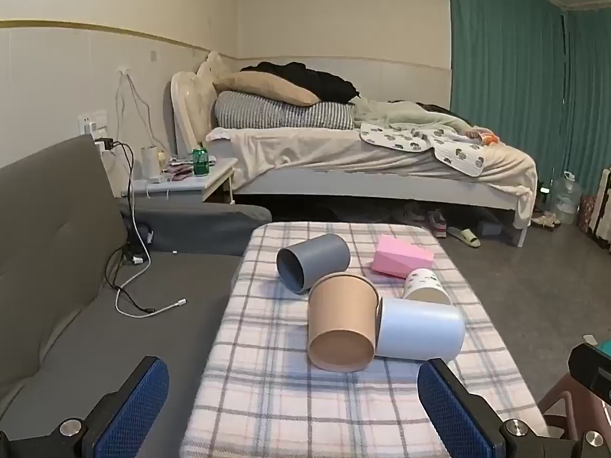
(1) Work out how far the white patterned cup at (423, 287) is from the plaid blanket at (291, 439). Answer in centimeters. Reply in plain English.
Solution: Taking depth into account, the white patterned cup at (423, 287) and the plaid blanket at (291, 439) are 24.3 centimeters apart.
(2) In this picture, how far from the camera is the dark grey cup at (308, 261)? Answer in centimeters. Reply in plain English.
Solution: The dark grey cup at (308, 261) sits 46.5 centimeters from the camera.
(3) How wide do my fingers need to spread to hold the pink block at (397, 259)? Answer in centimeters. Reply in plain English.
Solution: A grasp on the pink block at (397, 259) requires a jaw opening of about 5.7 centimeters.
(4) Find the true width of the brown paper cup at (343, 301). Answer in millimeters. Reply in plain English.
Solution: In reality, the brown paper cup at (343, 301) is 75 millimeters wide.
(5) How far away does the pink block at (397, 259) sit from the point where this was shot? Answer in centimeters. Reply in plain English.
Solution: The camera is separated from the pink block at (397, 259) by 49.7 centimeters.
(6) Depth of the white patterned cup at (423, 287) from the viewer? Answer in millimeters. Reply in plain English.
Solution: The distance between the lens and the white patterned cup at (423, 287) is 383 millimeters.
